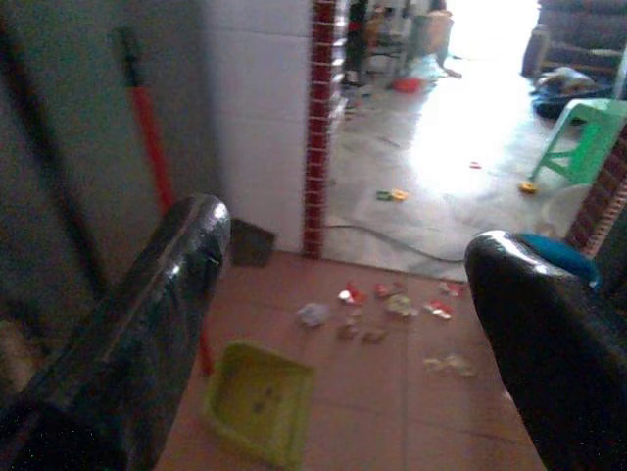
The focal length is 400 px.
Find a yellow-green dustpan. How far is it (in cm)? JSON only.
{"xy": [260, 403], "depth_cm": 92.7}
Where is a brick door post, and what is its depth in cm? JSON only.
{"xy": [323, 117], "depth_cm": 112.6}
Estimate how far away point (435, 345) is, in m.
1.10
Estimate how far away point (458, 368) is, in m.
1.04
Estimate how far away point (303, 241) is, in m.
1.37
